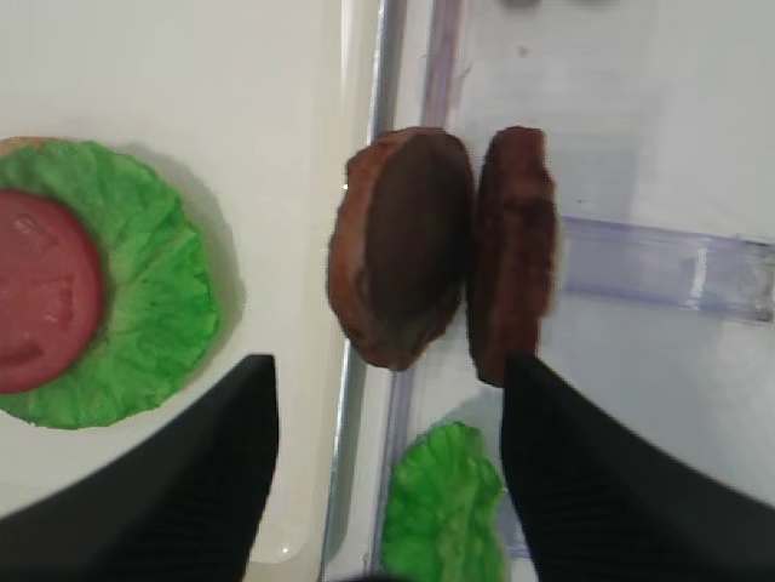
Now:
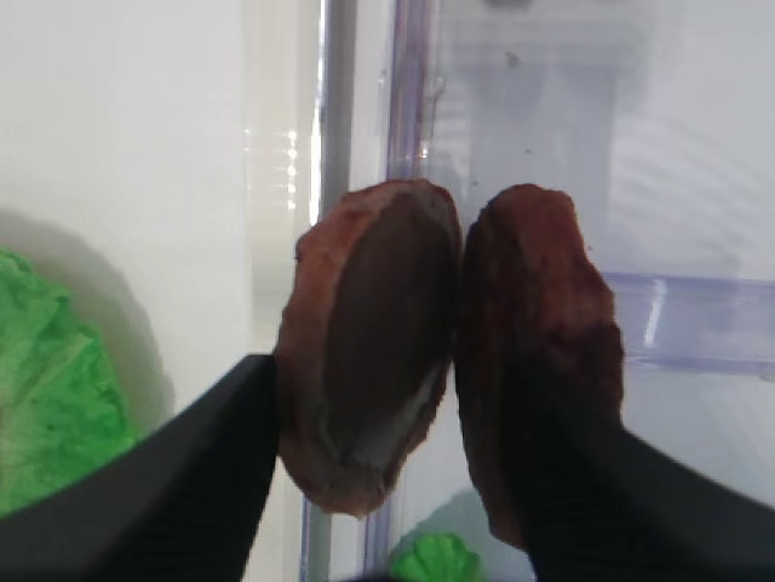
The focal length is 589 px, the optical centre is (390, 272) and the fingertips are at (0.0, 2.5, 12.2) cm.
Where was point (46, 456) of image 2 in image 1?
[147, 327]
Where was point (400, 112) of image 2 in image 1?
[435, 84]
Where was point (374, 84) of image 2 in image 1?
[416, 62]
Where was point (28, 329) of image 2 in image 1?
[147, 223]
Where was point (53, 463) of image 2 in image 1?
[151, 334]
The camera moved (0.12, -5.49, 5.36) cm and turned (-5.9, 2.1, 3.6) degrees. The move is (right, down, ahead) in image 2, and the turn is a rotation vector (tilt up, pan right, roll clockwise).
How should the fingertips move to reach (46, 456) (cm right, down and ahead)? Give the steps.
In image 1: (147, 327)
Lens distortion: small
Corrected for the turn = (147, 327) rotated by (5.9, -2.1, -3.6) degrees = (125, 283)
Disparity in y = 283 − 456 = -173 px
Pixels from centre = 283 − 272 = 11 px
Depth = (focal length × move down − pixels from centre × move ahead) / disparity = (589 × (-5.49) − 11 × 5.36) / (-173) = (-3233.61 − 58.96) / (-173) = -3292.57 / (-173) = 19.0 cm
Right of the camera = (x − centre x) × depth / focal length = (46 − 390) × 19.0 / 589 = -11.1 cm
Down from the camera = (y − centre y) × depth / focal length = (456 − 272) × 19.0 / 589 = 5.9 cm
Offset = (right, down, depth) − fingertips = (-11.1, 5.9, 19.0) − (0.0, 2.5, 12.2) = (-11.1, 3.4, 6.8) cm
Would the fingertips close on that exact spot? no
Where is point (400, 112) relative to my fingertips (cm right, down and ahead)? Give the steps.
In image 1: (435, 84)
Lens distortion: small
Corrected for the turn = (435, 84) rotated by (5.9, -2.1, -3.6) degrees = (400, 13)
Disparity in y = 13 − 112 = -99 px
Pixels from centre = 13 − 272 = -259 px
Depth = (focal length × move down − pixels from centre × move ahead) / disparity = (589 × (-5.49) − (-259) × 5.36) / (-99) = (-3233.61 − (-1388.24)) / (-99) = -1845.37 / (-99) = 18.6 cm
Right of the camera = (x − centre x) × depth / focal length = (400 − 390) × 18.6 / 589 = 0.3 cm
Down from the camera = (y − centre y) × depth / focal length = (112 − 272) × 18.6 / 589 = -5.1 cm
Offset = (right, down, depth) − fingertips = (0.3, -5.1, 18.6) − (0.0, 2.5, 12.2) = (0.3, -7.6, 6.4) cm
Would the fingertips close on that exact spot? no
